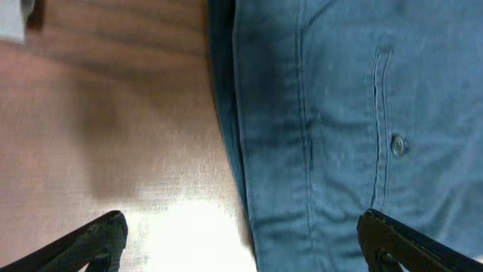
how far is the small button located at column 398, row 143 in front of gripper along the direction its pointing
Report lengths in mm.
Around 95mm.
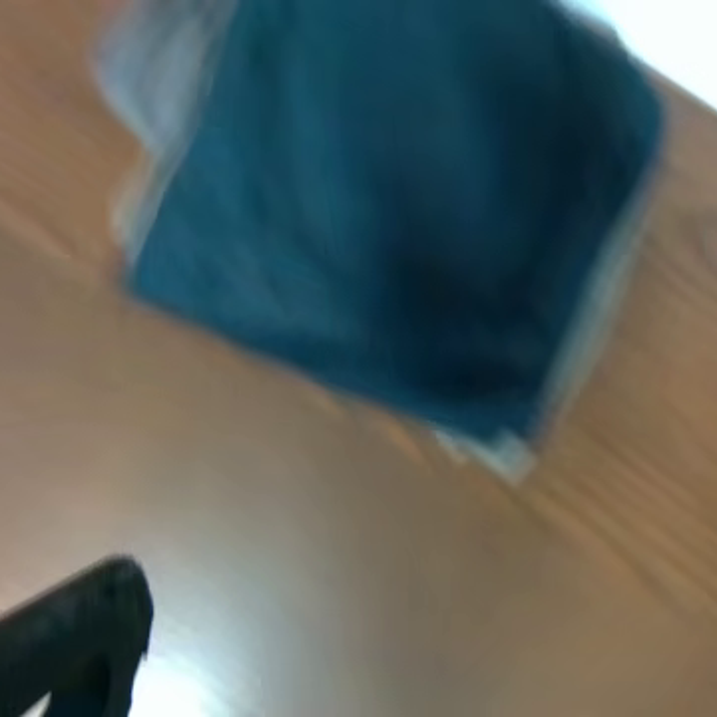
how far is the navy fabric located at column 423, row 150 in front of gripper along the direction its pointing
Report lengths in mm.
Around 309mm.
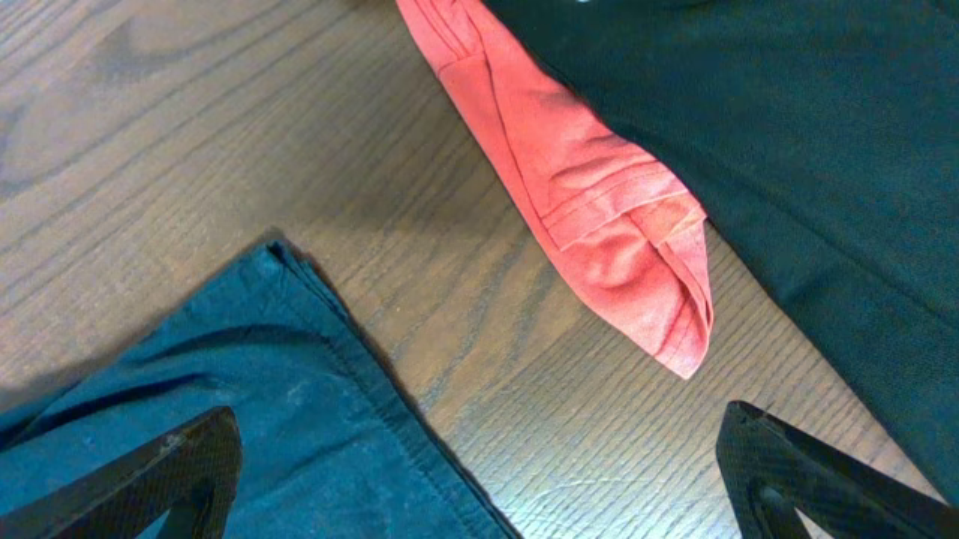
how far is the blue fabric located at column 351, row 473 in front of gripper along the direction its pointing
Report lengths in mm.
Around 94mm.
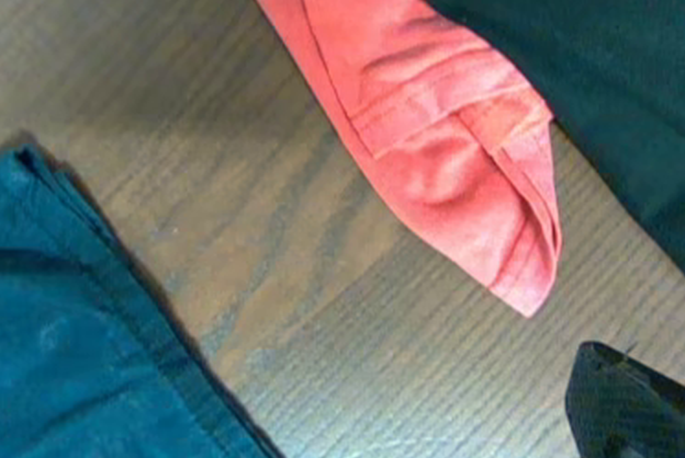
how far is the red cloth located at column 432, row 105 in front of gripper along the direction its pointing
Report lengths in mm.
Around 134mm.
